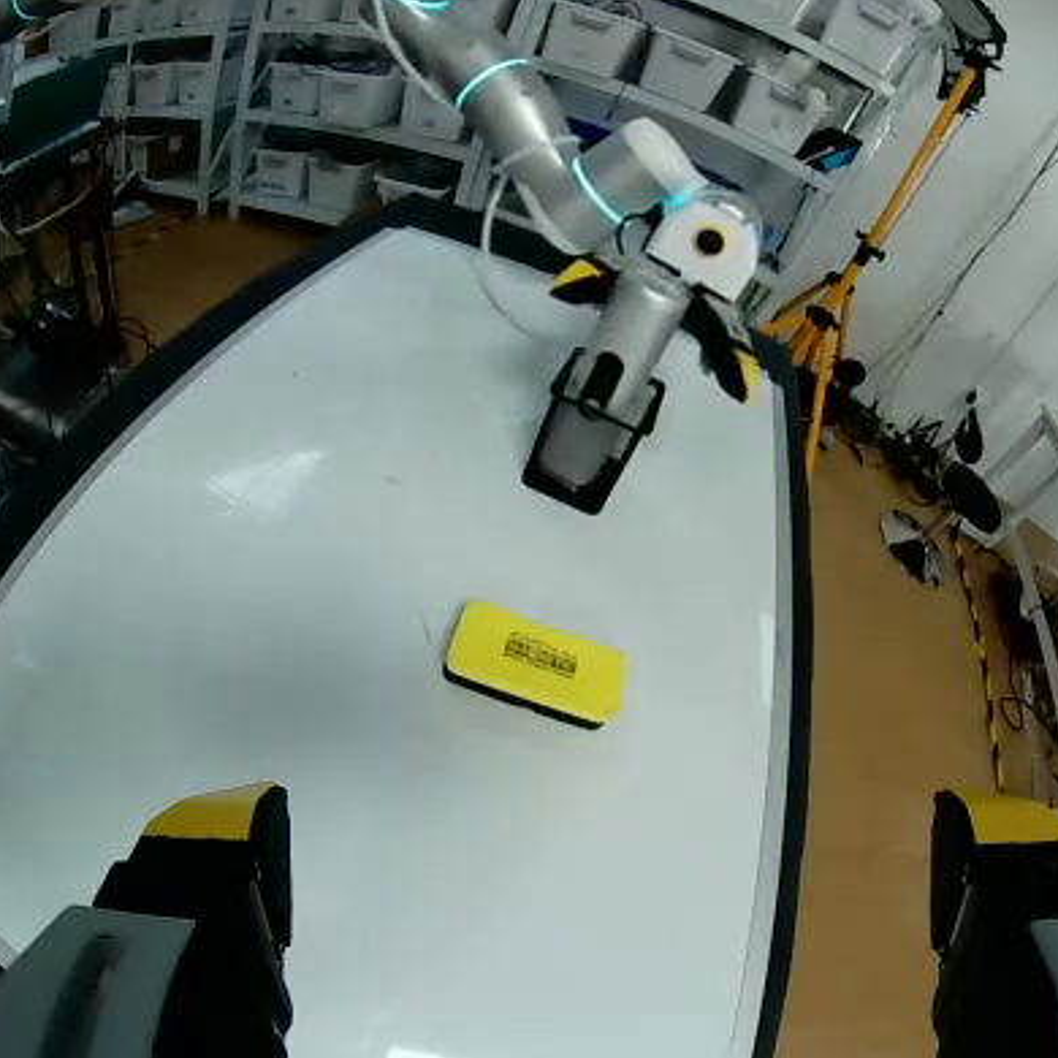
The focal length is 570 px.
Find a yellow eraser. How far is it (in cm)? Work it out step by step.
Pixel: (533, 665)
Endpoints: (455, 636), (620, 697)
Apparent span = sqrt((620 - 455)^2 + (697 - 636)^2) = 176 px
Real span: about 10.8 cm
Depth = focal length * real span / apparent span = 570 * 10.8 / 176 = 35.0 cm
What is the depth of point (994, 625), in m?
2.023
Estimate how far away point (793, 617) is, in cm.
47.9
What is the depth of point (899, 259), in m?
2.051
